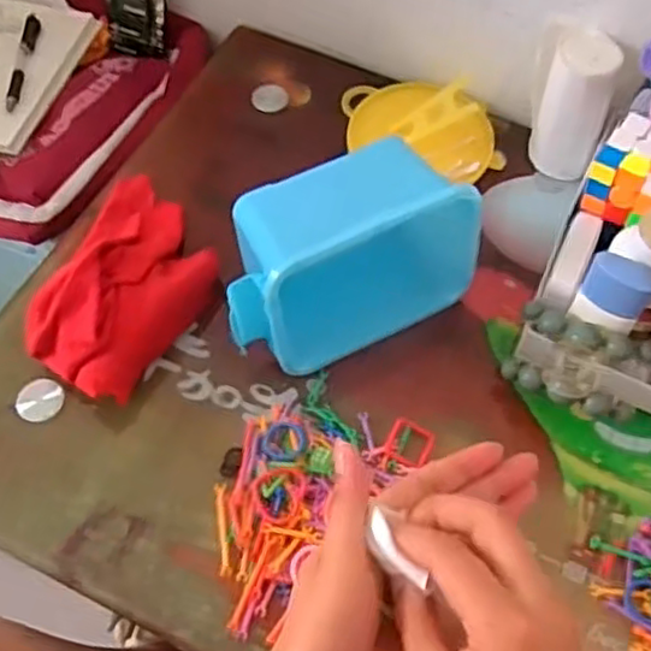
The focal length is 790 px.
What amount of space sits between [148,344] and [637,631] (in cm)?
38.8

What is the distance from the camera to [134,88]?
2.572 ft

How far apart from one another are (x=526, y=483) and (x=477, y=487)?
0.025m

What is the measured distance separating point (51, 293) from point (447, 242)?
289 millimetres

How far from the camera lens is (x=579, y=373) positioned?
0.538 metres

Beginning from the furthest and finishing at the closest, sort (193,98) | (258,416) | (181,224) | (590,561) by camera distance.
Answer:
(193,98) → (181,224) → (258,416) → (590,561)

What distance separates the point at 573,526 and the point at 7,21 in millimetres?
728

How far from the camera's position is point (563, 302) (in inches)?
22.10

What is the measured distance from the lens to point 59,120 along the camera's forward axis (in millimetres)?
749

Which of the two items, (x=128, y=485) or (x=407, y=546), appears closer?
(x=407, y=546)

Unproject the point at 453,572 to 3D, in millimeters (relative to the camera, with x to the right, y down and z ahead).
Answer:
(53, 101, 324)

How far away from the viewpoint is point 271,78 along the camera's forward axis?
75.3 centimetres

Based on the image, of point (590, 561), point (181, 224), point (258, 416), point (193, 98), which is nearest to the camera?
point (590, 561)

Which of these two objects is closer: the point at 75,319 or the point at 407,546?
the point at 407,546

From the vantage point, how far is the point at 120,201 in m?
0.672

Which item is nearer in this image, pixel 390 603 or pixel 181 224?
pixel 390 603

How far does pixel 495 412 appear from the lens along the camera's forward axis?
601 millimetres

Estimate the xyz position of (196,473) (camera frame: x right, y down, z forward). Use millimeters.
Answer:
(-92, 106, 568)

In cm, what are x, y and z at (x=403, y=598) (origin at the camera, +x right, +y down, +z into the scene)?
(3.4, 11.9, 34.4)

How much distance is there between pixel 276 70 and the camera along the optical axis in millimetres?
756

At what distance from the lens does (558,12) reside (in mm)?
618

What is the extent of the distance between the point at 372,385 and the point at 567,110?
0.901 ft

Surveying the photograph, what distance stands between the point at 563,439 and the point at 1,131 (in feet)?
1.848
